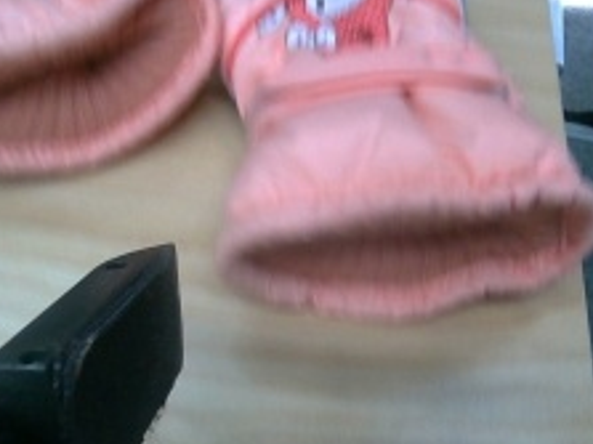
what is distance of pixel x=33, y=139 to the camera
I'd say 191mm.
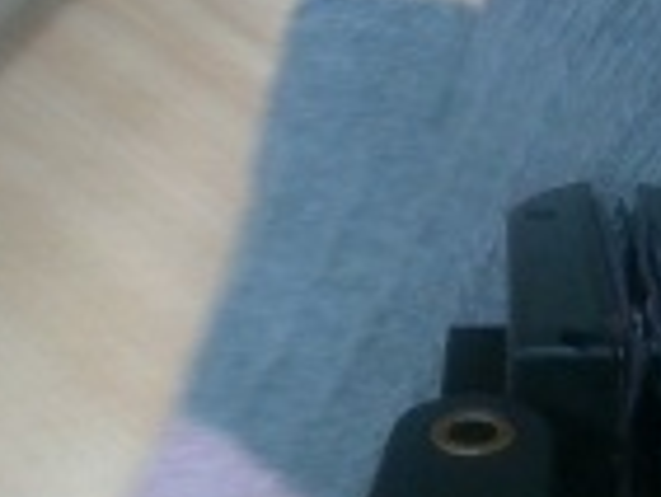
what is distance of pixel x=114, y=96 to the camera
I'd say 209mm.
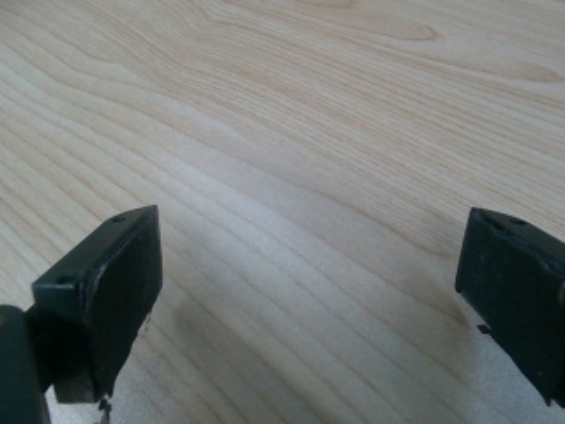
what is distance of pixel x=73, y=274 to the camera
I'd say 61mm.
